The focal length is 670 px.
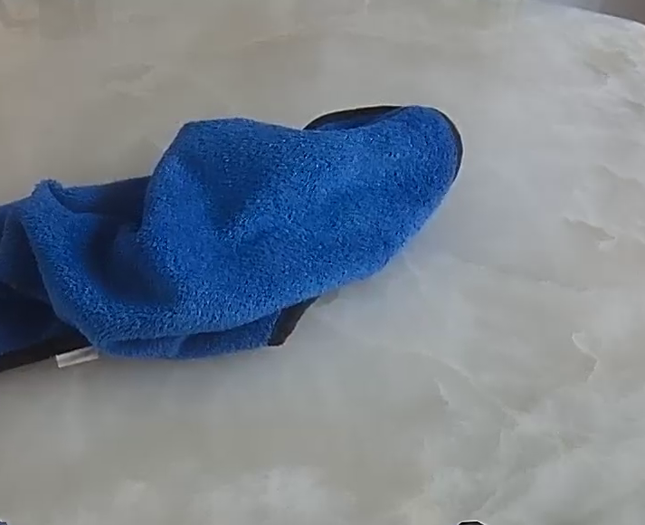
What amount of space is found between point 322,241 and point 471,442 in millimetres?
116

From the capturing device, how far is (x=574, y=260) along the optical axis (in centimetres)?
37.3

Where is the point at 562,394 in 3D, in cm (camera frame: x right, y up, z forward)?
(11.4, -5.8, 30.2)

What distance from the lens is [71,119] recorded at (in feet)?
1.522

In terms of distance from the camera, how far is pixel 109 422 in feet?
0.912

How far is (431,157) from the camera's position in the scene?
36.1 cm

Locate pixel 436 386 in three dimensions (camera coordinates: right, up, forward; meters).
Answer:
(0.052, -0.055, 0.301)

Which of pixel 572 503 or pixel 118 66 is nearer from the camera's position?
pixel 572 503

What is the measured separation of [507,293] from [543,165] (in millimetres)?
139

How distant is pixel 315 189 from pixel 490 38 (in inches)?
14.46

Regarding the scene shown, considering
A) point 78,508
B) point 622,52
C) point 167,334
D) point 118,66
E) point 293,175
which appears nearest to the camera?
point 78,508

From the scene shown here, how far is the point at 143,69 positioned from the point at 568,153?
0.331 m

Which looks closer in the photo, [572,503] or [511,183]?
[572,503]

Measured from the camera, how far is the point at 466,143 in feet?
1.496

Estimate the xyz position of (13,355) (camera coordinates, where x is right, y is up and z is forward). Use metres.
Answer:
(-0.145, -0.041, 0.293)

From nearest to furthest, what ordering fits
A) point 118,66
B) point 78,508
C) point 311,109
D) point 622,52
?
point 78,508 < point 311,109 < point 118,66 < point 622,52

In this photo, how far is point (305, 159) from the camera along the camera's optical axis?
0.325 metres

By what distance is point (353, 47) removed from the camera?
0.560 m

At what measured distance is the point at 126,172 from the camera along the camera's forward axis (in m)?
0.412

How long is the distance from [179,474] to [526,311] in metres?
0.192

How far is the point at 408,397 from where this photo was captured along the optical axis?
0.969ft

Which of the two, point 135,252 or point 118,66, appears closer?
point 135,252

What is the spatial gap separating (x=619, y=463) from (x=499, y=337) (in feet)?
0.282
